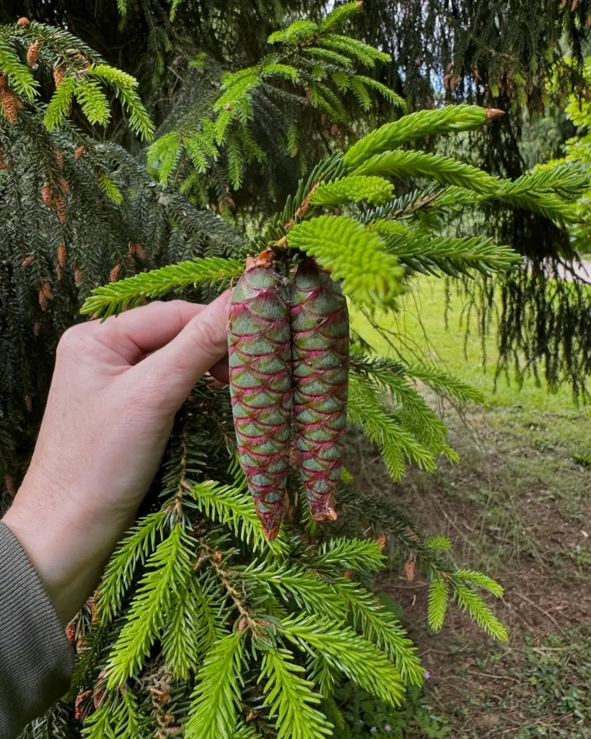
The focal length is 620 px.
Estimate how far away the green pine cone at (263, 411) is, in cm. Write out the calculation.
Endpoints: (260, 255), (269, 539)
Real size ~ 10.5 cm
Size in the image = sqrt((269 - 260)**2 + (539 - 255)**2) = 284 px
Distance = focal length * real size / size in the image = 620 * 10.5 / 284 = 22.9 cm
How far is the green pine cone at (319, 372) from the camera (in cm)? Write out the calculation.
Endpoints: (319, 267), (319, 520)
Real size ~ 9.4 cm
Size in the image = 520 - 267 = 253 px
Distance = focal length * real size / size in the image = 620 * 9.4 / 253 = 23.0 cm
